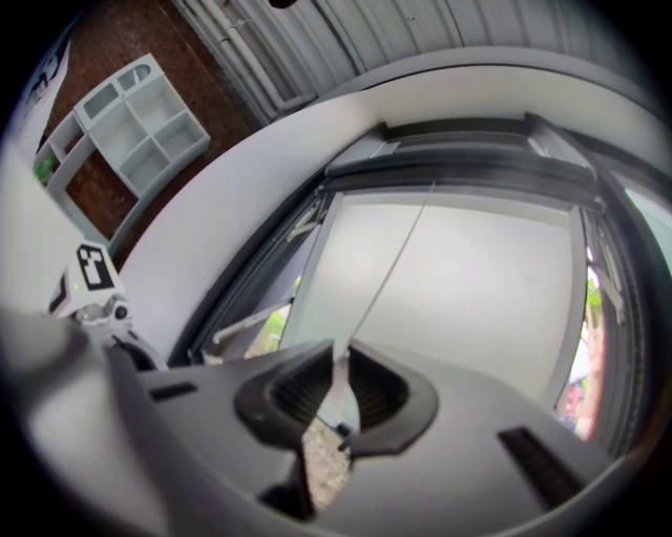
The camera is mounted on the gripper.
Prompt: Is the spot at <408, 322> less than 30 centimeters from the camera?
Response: No.

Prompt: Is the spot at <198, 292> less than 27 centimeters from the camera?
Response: No.

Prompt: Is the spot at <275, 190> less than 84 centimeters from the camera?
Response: Yes.

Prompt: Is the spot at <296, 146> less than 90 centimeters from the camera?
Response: Yes.

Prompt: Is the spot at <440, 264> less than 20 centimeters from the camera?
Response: No.

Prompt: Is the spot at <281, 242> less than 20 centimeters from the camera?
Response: No.

